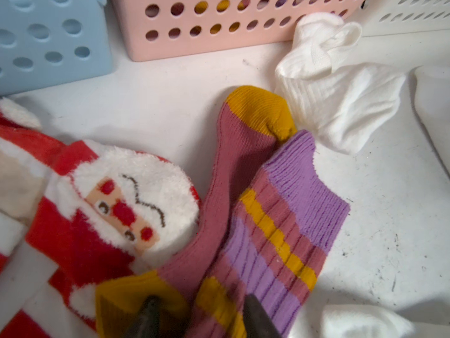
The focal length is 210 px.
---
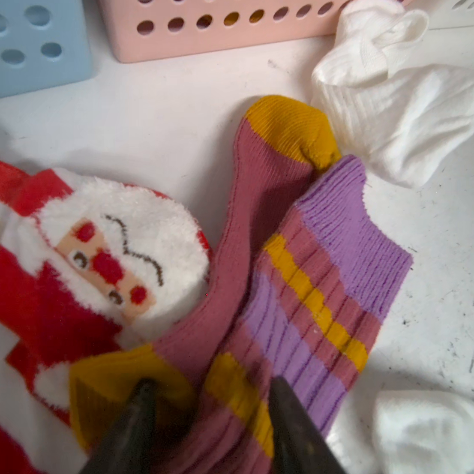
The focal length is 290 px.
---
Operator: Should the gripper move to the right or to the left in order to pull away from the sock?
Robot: left
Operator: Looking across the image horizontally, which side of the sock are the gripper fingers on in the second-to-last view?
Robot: left
